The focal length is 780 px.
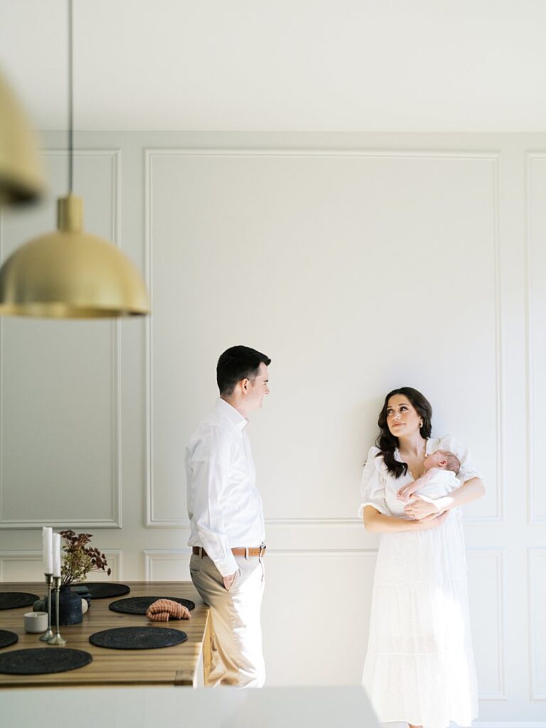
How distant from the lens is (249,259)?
398 centimetres

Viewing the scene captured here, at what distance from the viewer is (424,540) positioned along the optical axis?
11.6 feet

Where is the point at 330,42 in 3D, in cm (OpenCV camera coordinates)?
(23, -127, 306)

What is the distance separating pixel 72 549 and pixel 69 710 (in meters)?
1.56

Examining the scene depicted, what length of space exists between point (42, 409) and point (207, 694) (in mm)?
2793

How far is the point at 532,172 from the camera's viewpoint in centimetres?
405

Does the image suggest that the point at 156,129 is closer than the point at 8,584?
No

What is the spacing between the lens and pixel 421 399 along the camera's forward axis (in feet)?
12.4

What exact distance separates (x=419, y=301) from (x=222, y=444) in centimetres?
145

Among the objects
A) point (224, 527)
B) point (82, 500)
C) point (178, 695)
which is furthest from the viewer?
point (82, 500)

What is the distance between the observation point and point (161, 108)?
3.73 m

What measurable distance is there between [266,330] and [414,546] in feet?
4.20

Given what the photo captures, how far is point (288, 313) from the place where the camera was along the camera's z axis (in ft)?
13.0

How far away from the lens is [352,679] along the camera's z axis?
3879 millimetres

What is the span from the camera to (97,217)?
3982mm

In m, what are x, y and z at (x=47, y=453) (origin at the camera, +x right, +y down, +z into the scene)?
(-1.14, 0.45, 3.93)

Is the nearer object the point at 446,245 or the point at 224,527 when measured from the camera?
the point at 224,527

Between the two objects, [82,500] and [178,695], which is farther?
[82,500]

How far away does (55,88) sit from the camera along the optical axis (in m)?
3.48

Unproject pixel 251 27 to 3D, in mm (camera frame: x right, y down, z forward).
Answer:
(-82, -1274, 2939)

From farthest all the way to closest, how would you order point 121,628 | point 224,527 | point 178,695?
point 224,527 → point 121,628 → point 178,695

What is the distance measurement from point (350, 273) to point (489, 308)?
742 mm

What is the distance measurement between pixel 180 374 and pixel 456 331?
1.43m
